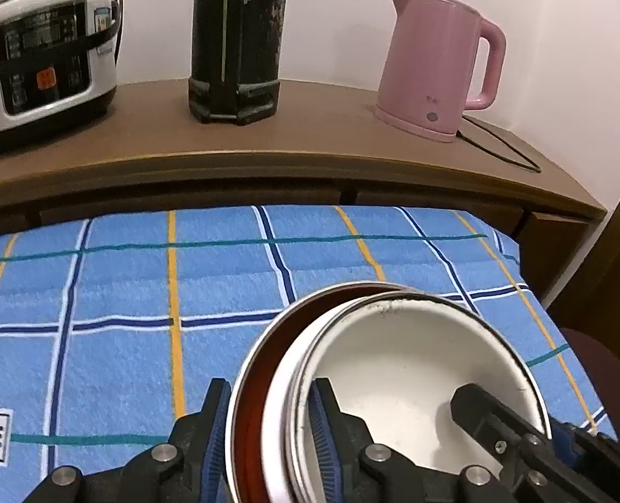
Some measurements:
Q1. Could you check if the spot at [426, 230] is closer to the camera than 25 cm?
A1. No.

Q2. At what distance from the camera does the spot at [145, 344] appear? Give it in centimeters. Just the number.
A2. 18.2

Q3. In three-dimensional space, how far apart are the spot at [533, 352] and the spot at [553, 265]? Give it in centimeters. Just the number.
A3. 54.4

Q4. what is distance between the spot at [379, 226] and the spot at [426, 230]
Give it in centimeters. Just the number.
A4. 5.7

